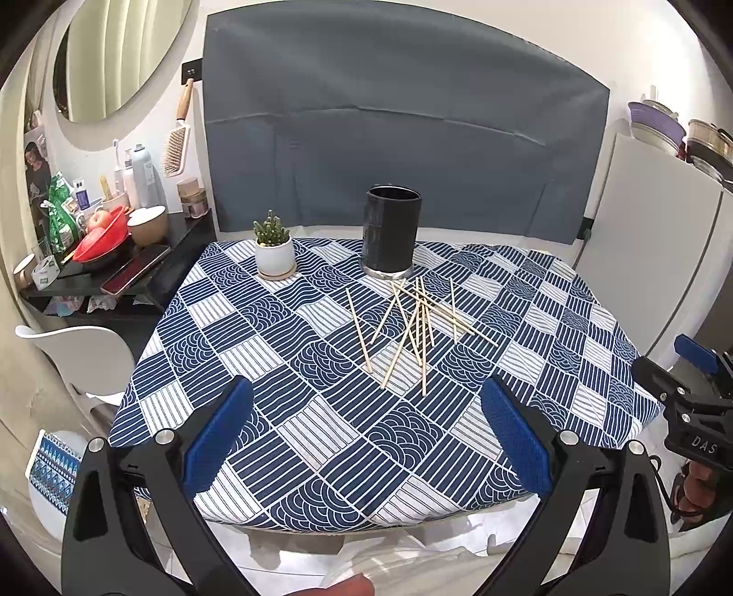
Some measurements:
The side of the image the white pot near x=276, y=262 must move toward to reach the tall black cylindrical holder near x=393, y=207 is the right.
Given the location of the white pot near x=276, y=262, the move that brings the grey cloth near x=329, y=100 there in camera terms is 0.086 m to the left, 0.386 m down and 0.018 m back.
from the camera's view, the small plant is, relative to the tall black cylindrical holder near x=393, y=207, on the left.
